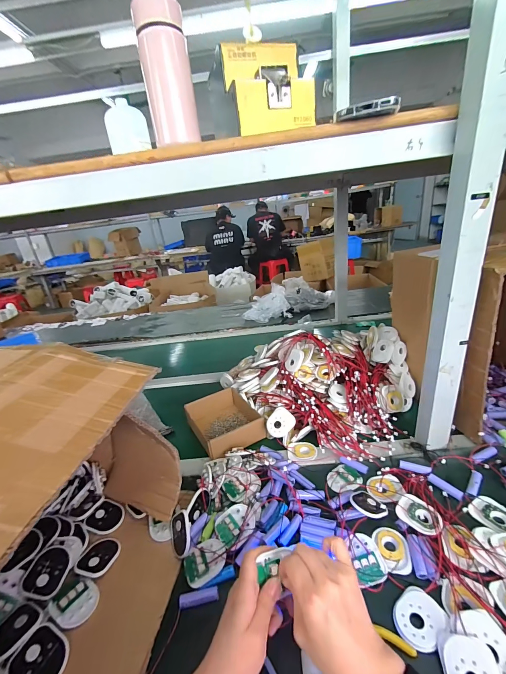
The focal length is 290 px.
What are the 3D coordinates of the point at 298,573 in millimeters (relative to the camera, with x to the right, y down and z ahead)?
(46, 235, 290)

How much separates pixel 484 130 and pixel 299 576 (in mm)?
543

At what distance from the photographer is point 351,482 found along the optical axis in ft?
1.66

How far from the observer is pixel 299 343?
28.81 inches

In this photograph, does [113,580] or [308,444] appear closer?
[113,580]

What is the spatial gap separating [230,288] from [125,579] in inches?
93.20

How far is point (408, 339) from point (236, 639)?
0.62 meters

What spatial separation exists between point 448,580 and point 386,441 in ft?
0.80

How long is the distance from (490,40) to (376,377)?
53.2cm

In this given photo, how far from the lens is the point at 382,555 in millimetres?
398

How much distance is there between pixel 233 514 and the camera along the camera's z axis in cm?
44.9

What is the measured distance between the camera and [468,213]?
38.8 cm

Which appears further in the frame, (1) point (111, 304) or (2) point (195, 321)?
(1) point (111, 304)

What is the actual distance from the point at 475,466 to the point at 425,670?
31.5 centimetres

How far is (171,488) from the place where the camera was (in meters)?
0.46

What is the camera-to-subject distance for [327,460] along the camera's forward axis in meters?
0.56

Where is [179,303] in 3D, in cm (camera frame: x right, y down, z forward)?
(-57.1, -26.4, 228.3)

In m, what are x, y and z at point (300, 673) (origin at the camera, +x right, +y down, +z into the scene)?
(0.049, 0.345, 0.300)

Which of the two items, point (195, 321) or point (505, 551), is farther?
point (195, 321)

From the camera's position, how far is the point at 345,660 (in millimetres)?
248

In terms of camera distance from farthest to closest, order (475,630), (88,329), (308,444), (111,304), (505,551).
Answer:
1. (111,304)
2. (88,329)
3. (308,444)
4. (505,551)
5. (475,630)

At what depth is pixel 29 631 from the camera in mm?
347

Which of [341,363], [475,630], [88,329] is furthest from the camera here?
[88,329]
